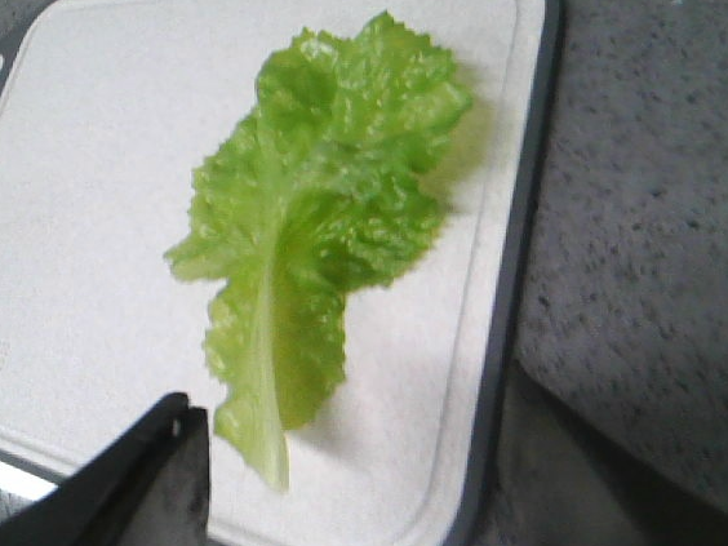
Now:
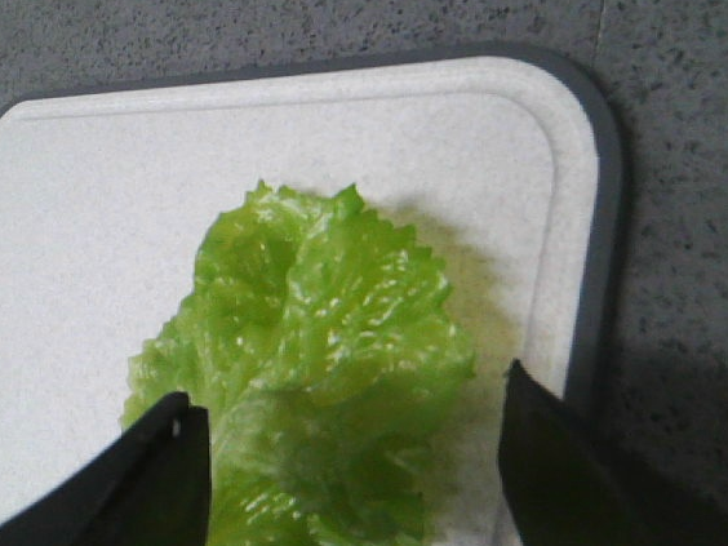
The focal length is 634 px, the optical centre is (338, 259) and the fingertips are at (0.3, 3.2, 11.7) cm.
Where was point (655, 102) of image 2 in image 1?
out of view
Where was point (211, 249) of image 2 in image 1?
[268, 73]
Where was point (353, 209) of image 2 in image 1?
[386, 24]
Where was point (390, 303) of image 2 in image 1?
[414, 81]
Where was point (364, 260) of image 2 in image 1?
[395, 56]
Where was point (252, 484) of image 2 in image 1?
[313, 215]
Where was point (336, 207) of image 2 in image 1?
[373, 25]
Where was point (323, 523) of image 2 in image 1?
[359, 239]
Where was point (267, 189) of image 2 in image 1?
[309, 33]
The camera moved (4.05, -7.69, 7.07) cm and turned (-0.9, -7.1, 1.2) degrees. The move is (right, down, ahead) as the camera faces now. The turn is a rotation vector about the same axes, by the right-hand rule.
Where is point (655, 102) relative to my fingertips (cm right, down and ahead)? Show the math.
Same point in image 1: out of view, so can't triangulate
Depth by eye ~ 15.9 cm
Right of the camera = (x - centre x) * depth / focal length = (655 - 338) * 15.9 / 634 = 8.0 cm
Down from the camera = (y - centre y) * depth / focal length = (102 - 259) * 15.9 / 634 = -3.9 cm
Offset = (right, down, depth) - fingertips = (8.0, -3.9, 15.9) - (0.3, 3.2, 11.7) = (7.7, -7.1, 4.2) cm
Would the fingertips close on that exact spot? no
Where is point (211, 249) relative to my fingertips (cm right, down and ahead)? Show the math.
Same point in image 1: (268, 73)
Lens distortion: small
Without the rotation = (268, 73) rotated by (0.9, 7.1, -1.2) degrees = (343, 64)
Disparity in y = 64 - 249 = -185 px
Pixels from centre = 64 - 259 = -195 px
Depth = (focal length * move down - pixels from centre * move ahead) / disparity = (634 * (-7.69) - (-195) * 7.07) / (-185) = (-4875.46 - (-1378.65)) / (-185) = -3496.81 / (-185) = 18.9 cm
Right of the camera = (x - centre x) * depth / focal length = (211 - 338) * 18.9 / 634 = -3.8 cm
Down from the camera = (y - centre y) * depth / focal length = (249 - 259) * 18.9 / 634 = -0.3 cm
Offset = (right, down, depth) - fingertips = (-3.8, -0.3, 18.9) - (0.3, 3.2, 11.7) = (-4.1, -3.5, 7.2) cm
Would the fingertips close on that exact spot? no
